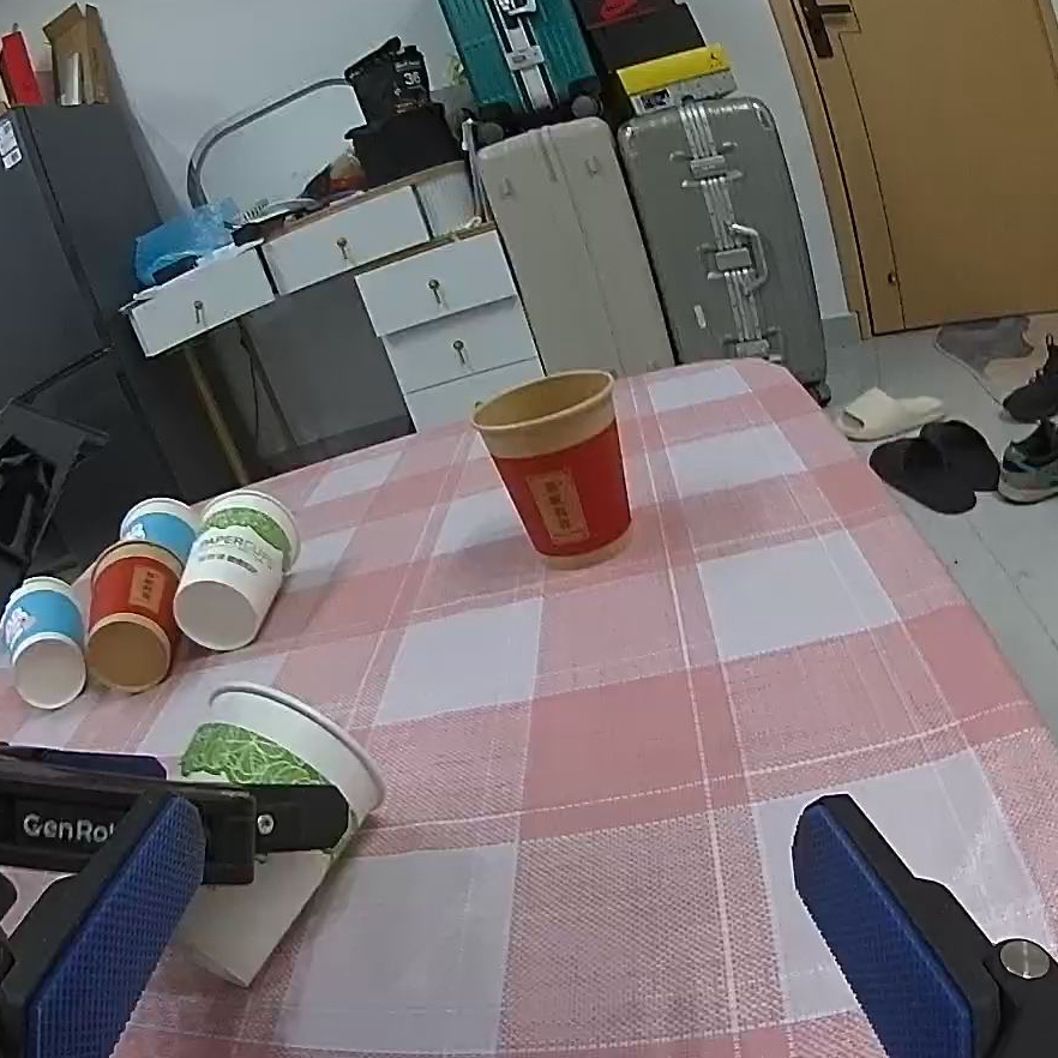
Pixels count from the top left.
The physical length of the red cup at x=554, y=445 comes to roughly ten centimetres.
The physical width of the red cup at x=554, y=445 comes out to six centimetres.
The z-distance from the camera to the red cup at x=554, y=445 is thirty-four centimetres.
